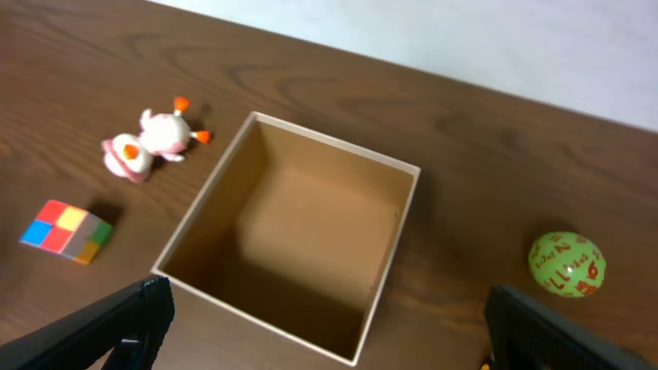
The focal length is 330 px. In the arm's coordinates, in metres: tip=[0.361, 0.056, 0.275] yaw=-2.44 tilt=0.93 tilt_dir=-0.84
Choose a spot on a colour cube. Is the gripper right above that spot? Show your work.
Colour cube: pixel (67, 231)
Where the gripper would land: (335, 350)
Offset right in the picture ~ -0.283 m
Offset up in the picture ~ 0.107 m
Picture right, in the arm's axes = (cos(yaw), sin(yaw)) = (cos(-2.44), sin(-2.44)) = (-0.764, -0.645)
Picture up, in the arm's axes = (-sin(yaw), cos(yaw)) = (0.645, -0.764)
Move = offset right * picture right + offset up * picture up = -0.283 * (-0.764, -0.645) + 0.107 * (0.645, -0.764) = (0.285, 0.101) m
Goal = tip + move = (0.361, 0.056) + (0.285, 0.101) = (0.646, 0.157) m
Length of the move = sqrt(0.285**2 + 0.101**2) = 0.302 m
Lined up (within 0.02 m)? 0.302 >= 0.02, so no
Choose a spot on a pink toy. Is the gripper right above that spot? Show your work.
Pink toy: pixel (162, 139)
Where the gripper would land: (335, 350)
Offset right in the picture ~ -0.209 m
Offset up in the picture ~ 0.227 m
Picture right, in the arm's axes = (cos(yaw), sin(yaw)) = (cos(-2.44), sin(-2.44)) = (-0.764, -0.645)
Picture up, in the arm's axes = (-sin(yaw), cos(yaw)) = (0.645, -0.764)
Move = offset right * picture right + offset up * picture up = -0.209 * (-0.764, -0.645) + 0.227 * (0.645, -0.764) = (0.306, -0.039) m
Goal = tip + move = (0.361, 0.056) + (0.306, -0.039) = (0.667, 0.017) m
Length of the move = sqrt(0.306**2 + (-0.039)**2) = 0.308 m
Lined up (within 0.02 m)? 0.308 >= 0.02, so no
